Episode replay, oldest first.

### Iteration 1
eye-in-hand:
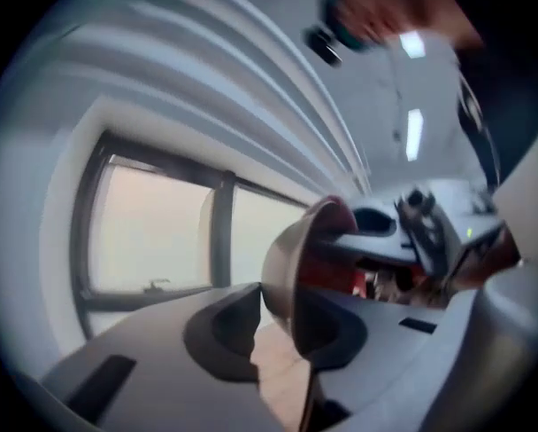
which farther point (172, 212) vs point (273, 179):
point (273, 179)

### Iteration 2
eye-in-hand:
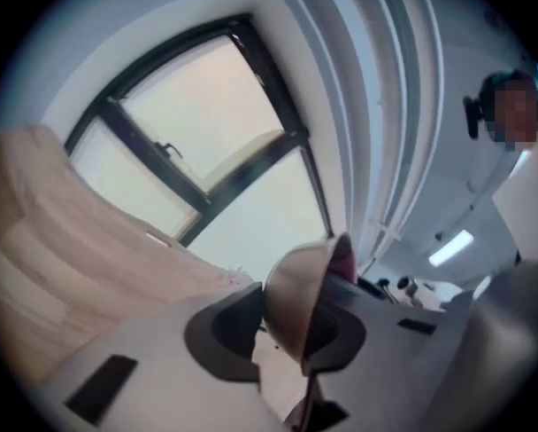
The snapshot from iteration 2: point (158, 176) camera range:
23 inches
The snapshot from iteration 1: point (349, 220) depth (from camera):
4 inches
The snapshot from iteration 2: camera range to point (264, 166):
33 inches
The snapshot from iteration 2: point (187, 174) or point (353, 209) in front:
point (187, 174)
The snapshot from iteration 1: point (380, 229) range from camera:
5 inches
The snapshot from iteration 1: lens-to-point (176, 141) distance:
24 inches
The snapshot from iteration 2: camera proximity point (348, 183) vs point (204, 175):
point (204, 175)
